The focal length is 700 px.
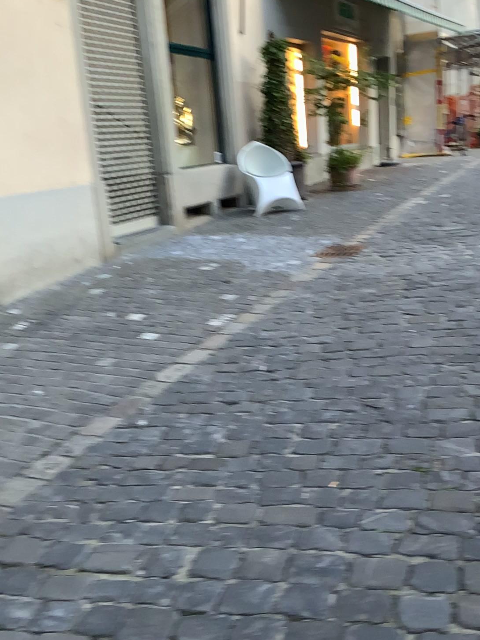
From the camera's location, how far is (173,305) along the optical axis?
477 cm

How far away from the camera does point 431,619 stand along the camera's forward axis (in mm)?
1720

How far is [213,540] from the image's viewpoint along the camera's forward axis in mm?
2185

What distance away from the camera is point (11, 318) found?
15.6 ft

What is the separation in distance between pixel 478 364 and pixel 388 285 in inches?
61.5

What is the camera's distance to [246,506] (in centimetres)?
234

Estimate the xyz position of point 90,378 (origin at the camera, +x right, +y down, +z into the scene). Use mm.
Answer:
(-778, 302, 3681)

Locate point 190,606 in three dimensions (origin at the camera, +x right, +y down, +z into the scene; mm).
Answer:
(-133, 764, 1911)

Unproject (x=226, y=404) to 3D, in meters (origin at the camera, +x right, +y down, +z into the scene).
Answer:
(-0.06, 0.38, 3.18)

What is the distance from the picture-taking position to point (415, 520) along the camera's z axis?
211 cm

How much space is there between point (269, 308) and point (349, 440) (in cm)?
193

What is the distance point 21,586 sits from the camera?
2121 mm

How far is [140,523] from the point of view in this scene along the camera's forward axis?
7.70ft

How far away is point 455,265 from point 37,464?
323 cm

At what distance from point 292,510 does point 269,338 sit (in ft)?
5.73

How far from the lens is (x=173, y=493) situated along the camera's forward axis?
2502 millimetres

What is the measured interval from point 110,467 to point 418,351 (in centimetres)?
156
